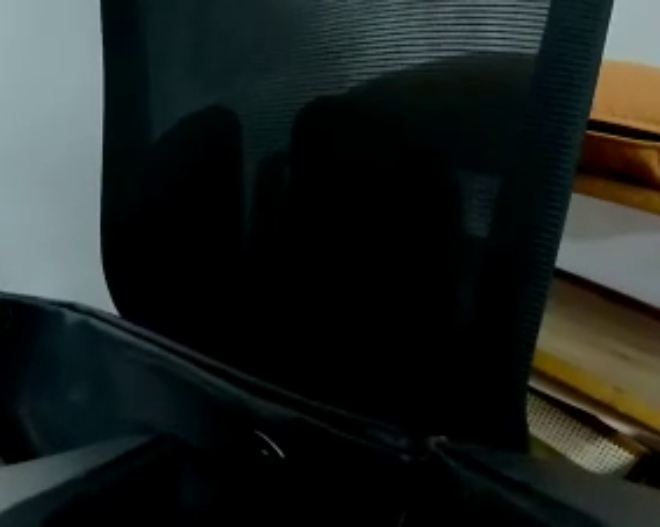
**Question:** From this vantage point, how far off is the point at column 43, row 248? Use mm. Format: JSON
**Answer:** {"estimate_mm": 432}

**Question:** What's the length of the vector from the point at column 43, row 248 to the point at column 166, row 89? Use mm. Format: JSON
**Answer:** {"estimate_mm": 323}

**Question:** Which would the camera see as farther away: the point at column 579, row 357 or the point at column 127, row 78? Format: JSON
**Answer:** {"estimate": "point at column 579, row 357"}

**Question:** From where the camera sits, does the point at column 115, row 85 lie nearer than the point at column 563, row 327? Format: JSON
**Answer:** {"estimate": true}

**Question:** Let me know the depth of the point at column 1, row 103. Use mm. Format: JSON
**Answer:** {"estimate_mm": 338}

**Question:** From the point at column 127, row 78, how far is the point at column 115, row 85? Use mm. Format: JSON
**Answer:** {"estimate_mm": 17}

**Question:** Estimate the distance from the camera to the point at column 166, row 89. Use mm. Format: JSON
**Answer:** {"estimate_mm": 327}

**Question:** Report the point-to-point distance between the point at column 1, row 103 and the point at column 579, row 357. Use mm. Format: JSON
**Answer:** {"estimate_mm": 1011}

